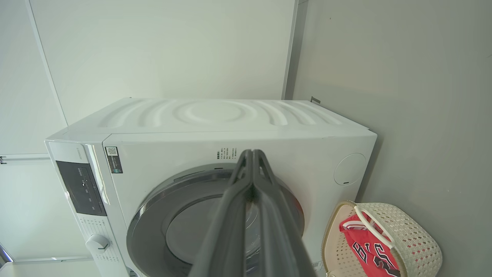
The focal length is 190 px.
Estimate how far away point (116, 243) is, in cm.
47.3
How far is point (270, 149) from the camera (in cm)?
43.6
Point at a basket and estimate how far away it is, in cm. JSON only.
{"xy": [416, 250], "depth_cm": 35.0}
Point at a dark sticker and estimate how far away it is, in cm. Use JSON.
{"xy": [112, 150], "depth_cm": 37.3}
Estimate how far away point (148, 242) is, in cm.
44.7
